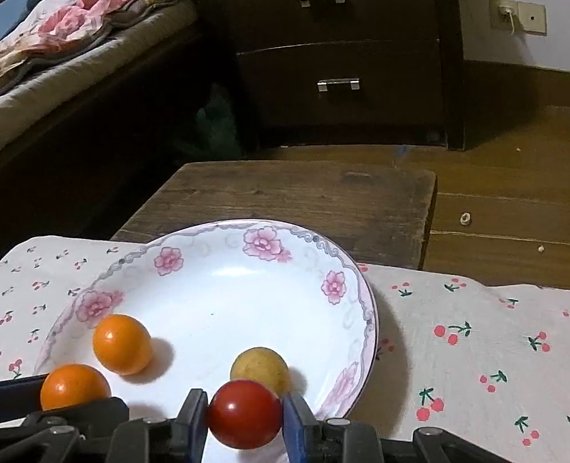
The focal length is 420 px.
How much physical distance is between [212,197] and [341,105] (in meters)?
0.63

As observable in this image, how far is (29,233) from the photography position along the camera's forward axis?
18.91 inches

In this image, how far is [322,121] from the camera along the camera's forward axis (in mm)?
973

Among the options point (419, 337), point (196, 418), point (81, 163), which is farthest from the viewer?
point (81, 163)

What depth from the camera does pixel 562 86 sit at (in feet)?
3.39

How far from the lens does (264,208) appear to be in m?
0.37

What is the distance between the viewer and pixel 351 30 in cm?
82.5

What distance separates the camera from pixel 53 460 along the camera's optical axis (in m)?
0.06

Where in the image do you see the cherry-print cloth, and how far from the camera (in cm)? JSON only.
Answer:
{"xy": [524, 362], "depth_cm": 18.2}

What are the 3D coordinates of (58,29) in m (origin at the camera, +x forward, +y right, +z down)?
(0.572, -0.354, -0.350)

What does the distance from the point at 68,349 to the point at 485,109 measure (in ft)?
3.87

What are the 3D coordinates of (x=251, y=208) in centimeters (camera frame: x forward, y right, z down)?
(37.5, -3.0, -2.1)

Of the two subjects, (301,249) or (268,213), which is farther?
(268,213)

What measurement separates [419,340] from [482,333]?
0.114 ft

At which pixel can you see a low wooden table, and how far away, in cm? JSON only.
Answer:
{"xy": [296, 191], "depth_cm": 38.2}

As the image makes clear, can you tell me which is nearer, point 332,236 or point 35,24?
point 332,236

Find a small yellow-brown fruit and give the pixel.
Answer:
(260, 369)

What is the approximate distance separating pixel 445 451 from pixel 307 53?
0.92m

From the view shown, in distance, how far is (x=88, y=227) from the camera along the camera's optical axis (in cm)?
59.3

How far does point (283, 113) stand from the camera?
3.237ft

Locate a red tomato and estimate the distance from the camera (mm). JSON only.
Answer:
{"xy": [245, 415], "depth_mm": 127}
